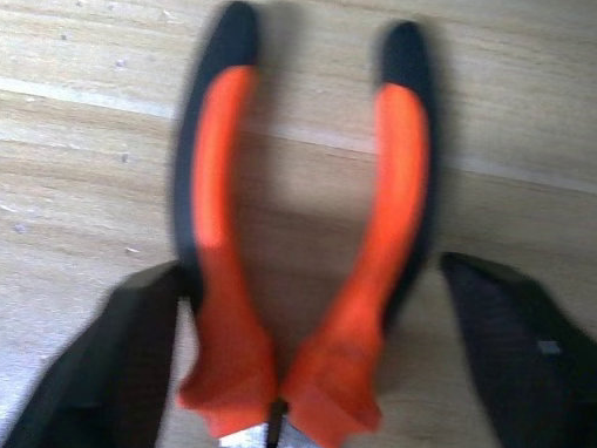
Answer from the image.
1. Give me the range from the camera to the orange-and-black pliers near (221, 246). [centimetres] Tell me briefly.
Approximately 10.1 cm.
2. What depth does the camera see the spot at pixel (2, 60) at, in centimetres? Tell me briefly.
About 11.8 cm from the camera.
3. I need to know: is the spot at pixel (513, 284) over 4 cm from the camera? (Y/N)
Y.
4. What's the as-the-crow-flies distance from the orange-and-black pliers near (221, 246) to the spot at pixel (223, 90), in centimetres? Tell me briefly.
Roughly 3.6 cm in a straight line.
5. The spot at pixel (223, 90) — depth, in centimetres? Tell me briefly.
The depth is 10.7 cm.
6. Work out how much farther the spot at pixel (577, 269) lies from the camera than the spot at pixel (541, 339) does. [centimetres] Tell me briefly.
4.2 cm farther.
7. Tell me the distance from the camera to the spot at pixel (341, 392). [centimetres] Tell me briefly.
The depth is 9.4 cm.
